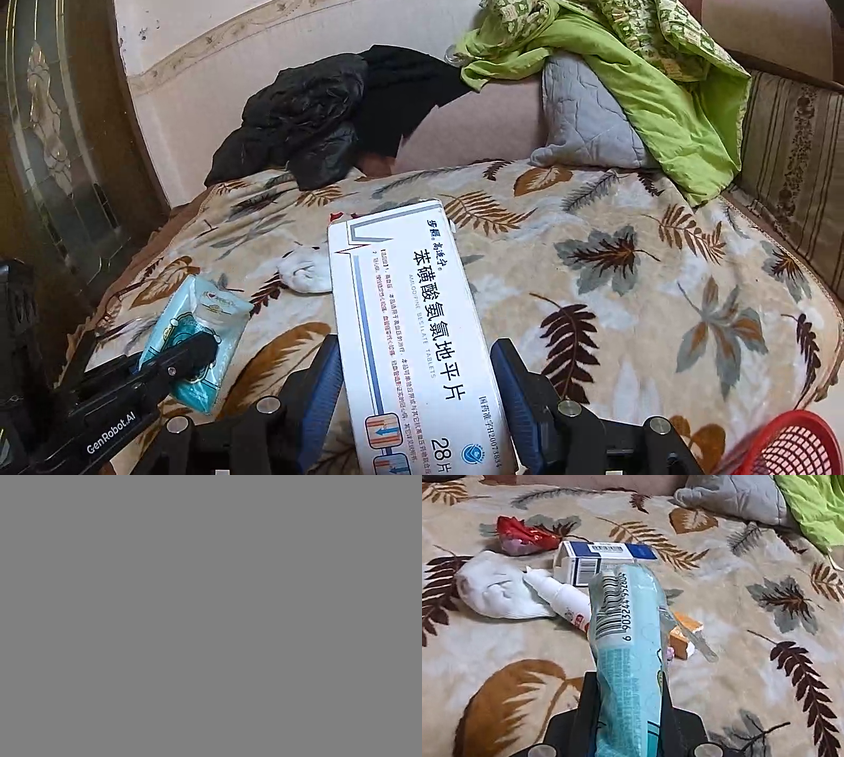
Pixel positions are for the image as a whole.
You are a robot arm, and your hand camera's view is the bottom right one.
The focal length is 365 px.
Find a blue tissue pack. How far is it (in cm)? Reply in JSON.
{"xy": [627, 668], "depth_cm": 9.4}
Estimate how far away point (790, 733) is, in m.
0.279
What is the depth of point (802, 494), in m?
0.755
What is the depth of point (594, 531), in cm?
53.0
